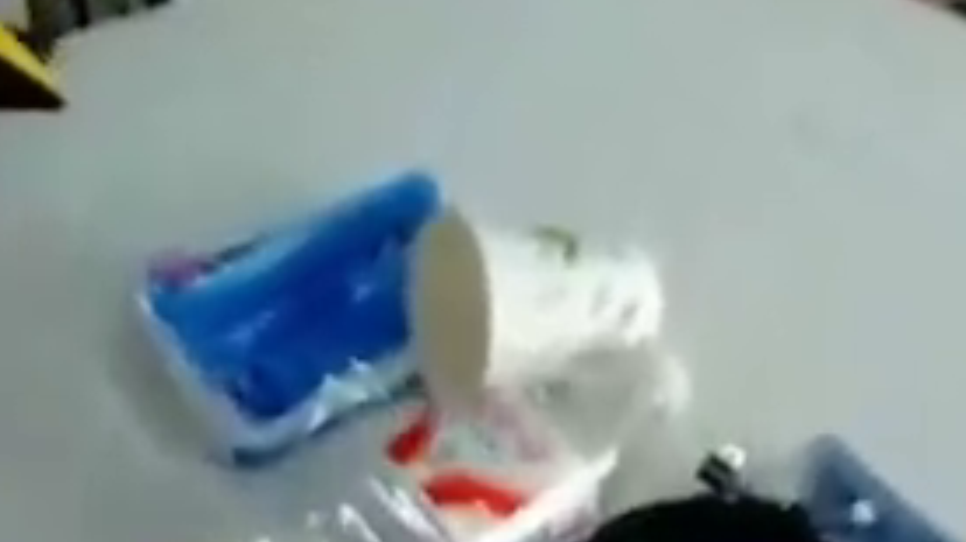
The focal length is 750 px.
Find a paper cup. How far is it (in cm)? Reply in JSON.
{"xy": [502, 302], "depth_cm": 23.9}
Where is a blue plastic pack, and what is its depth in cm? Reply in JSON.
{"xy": [278, 326], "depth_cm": 27.9}
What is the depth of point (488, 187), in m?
0.401
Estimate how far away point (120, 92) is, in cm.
41.5
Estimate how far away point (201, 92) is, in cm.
43.0
